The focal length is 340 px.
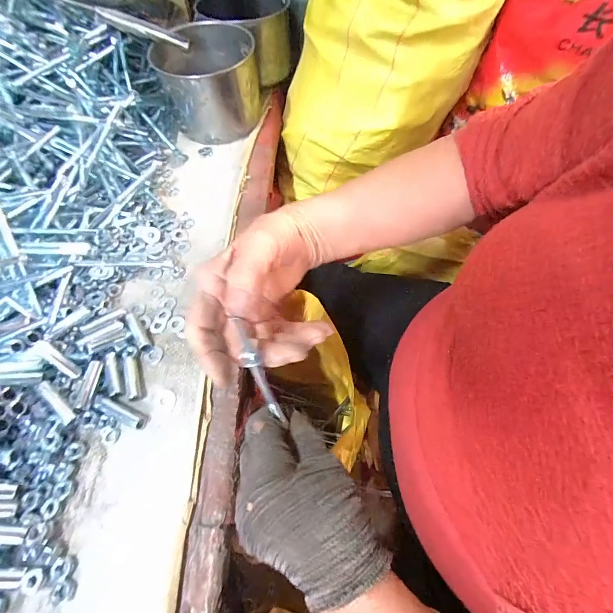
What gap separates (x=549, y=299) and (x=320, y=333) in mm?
141

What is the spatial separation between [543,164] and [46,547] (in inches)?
17.63

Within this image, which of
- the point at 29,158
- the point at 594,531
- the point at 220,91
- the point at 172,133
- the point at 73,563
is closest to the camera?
the point at 594,531

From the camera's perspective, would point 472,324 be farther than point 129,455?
No

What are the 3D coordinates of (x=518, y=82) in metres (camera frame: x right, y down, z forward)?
(0.262, -0.277, 0.422)

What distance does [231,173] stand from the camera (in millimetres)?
454

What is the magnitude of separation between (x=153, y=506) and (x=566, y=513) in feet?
0.88

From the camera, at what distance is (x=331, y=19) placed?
429mm

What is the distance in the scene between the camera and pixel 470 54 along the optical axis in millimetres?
427

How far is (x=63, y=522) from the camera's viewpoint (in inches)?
10.29

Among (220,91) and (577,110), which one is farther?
(220,91)

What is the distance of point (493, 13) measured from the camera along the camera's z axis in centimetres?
40.0

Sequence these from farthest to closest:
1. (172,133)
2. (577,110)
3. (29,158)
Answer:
(172,133) > (29,158) > (577,110)

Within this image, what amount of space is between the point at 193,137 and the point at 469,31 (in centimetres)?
37.3

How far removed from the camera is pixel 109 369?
315 millimetres

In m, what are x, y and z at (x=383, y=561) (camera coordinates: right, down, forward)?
(0.048, 0.158, 0.212)

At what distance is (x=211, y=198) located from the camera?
42.9 centimetres

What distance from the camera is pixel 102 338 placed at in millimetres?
325

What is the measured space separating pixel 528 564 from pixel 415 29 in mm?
497

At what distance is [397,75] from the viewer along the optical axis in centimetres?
42.1

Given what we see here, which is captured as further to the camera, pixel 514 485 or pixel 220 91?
pixel 220 91

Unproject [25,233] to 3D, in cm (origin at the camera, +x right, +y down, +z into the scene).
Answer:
(-26.8, -7.0, 32.6)

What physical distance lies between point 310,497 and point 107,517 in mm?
170
